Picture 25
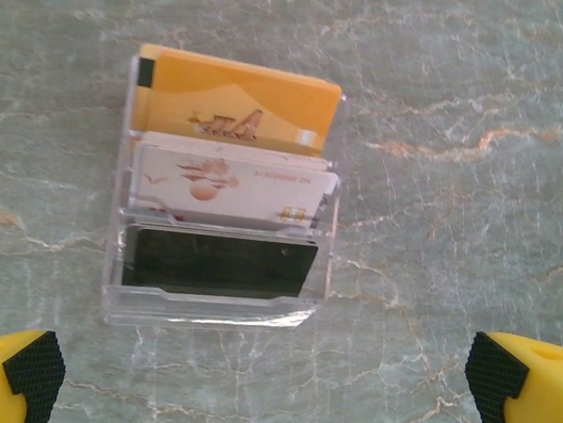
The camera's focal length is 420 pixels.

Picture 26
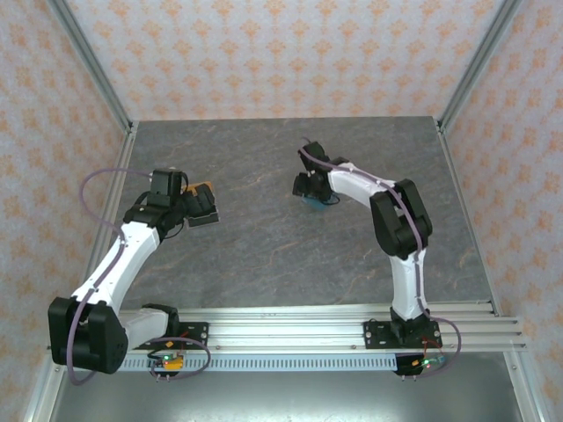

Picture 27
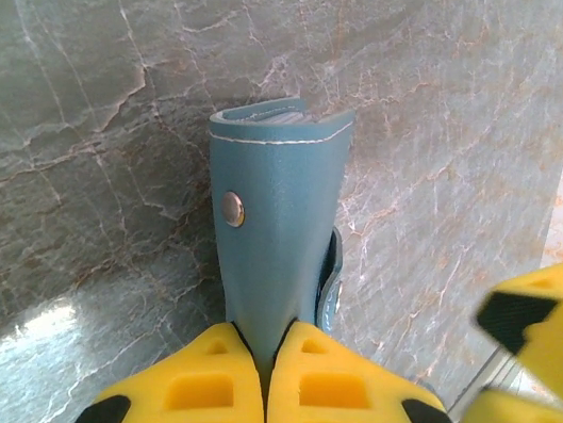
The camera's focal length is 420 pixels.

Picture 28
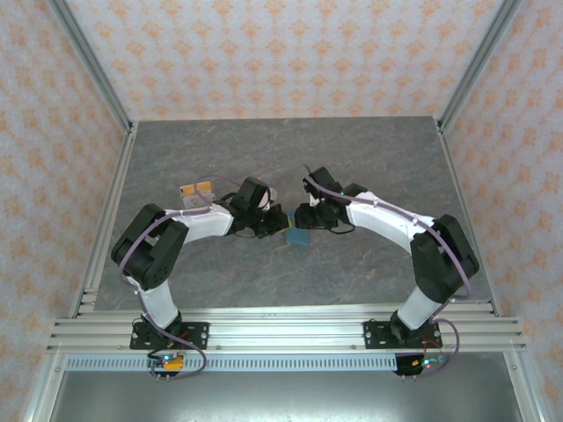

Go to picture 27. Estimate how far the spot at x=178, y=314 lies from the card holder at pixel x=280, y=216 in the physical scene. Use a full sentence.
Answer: The distance separating the card holder at pixel x=280, y=216 and the spot at x=178, y=314 is roughly 6.8 centimeters.
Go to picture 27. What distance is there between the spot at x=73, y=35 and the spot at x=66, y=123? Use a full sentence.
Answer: The straight-line distance between the spot at x=73, y=35 and the spot at x=66, y=123 is 1.8 centimeters.
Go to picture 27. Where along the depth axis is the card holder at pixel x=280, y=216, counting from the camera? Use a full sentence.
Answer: Measured from the camera, the card holder at pixel x=280, y=216 is 7.3 centimeters away.
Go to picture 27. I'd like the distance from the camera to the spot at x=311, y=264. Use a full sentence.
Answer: The spot at x=311, y=264 has a depth from the camera of 8.6 centimeters.
